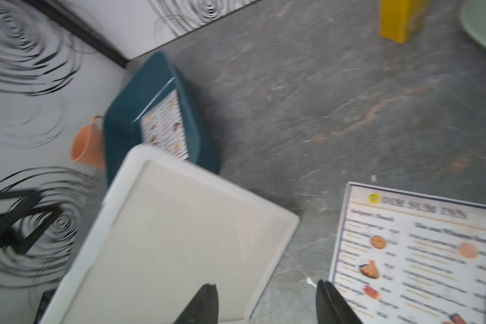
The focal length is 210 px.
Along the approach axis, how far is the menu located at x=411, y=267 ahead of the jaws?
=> 100 millimeters
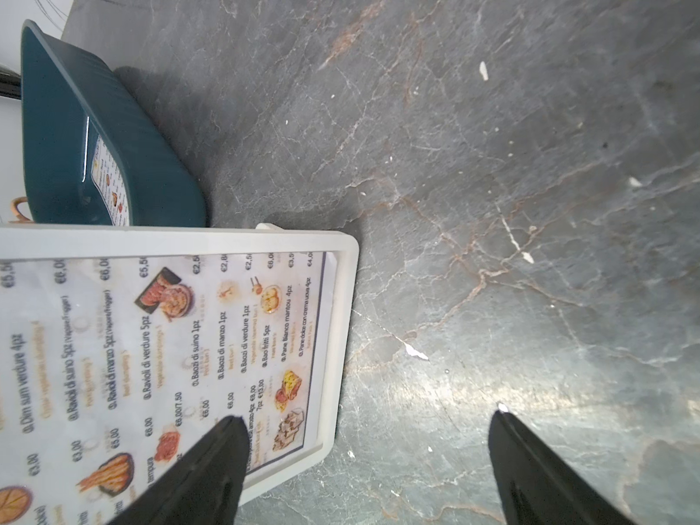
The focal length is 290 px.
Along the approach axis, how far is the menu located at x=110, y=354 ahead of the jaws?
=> 32 millimeters
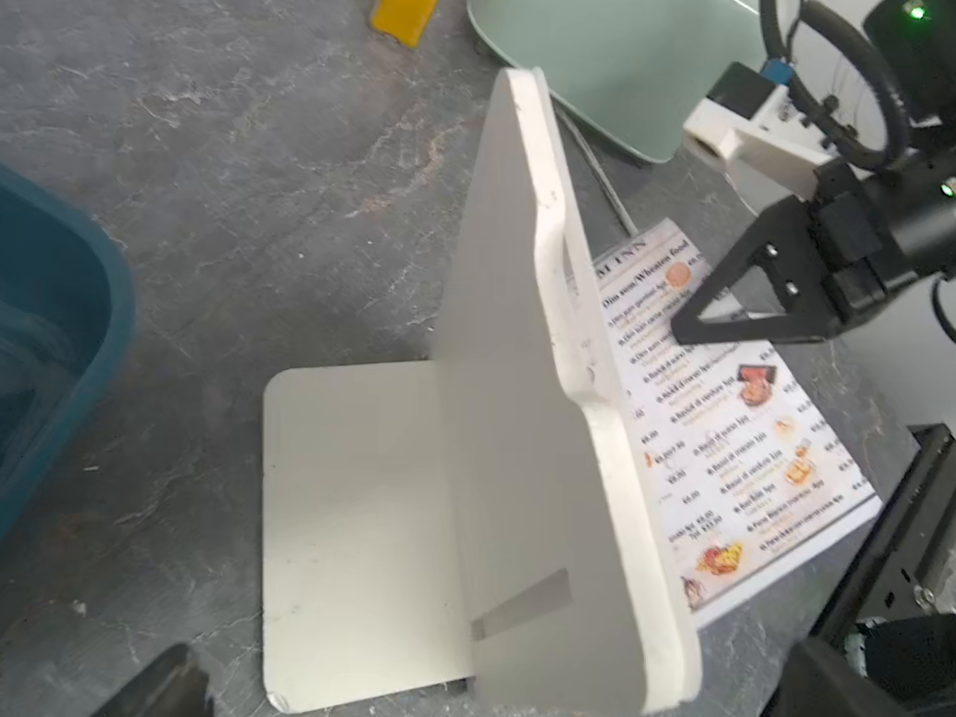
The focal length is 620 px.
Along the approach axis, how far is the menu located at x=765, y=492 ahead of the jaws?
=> 183 millimeters
